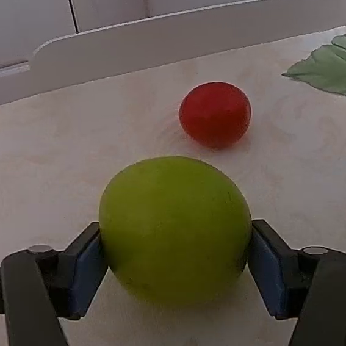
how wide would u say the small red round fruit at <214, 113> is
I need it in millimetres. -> Roughly 34 millimetres.
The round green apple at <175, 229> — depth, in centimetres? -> Roughly 12.4 centimetres.
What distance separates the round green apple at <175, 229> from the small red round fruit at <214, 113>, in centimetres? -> Roughly 9.0 centimetres.
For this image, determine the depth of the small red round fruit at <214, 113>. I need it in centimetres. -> Roughly 20.6 centimetres.
